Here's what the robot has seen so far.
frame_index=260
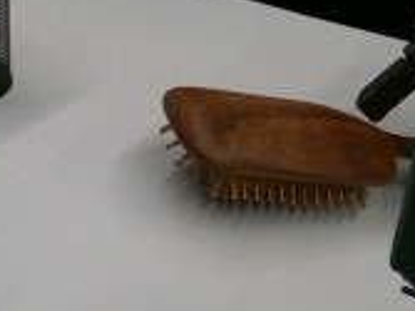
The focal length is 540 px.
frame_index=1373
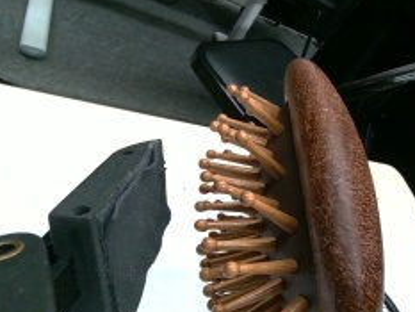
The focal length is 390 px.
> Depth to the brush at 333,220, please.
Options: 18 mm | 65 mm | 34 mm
65 mm
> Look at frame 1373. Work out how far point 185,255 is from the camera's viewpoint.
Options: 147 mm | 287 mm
287 mm
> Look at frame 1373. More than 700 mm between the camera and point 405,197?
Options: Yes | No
No
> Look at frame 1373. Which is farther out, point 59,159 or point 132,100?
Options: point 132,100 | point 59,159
point 132,100
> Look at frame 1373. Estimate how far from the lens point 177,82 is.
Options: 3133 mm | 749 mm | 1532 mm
1532 mm
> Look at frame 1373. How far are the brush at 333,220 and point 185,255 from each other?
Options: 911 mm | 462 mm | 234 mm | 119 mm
234 mm
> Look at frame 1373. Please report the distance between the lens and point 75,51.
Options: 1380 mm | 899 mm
1380 mm
